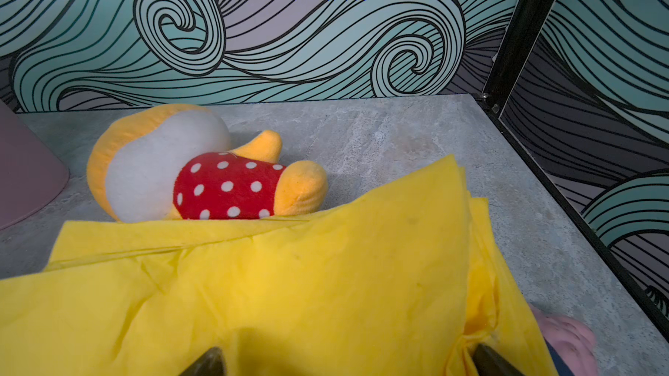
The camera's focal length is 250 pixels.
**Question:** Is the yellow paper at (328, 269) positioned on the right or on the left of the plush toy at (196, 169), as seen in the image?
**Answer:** right

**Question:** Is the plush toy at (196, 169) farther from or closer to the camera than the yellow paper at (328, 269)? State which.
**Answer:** farther

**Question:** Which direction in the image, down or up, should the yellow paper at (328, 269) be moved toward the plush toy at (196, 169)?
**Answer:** up

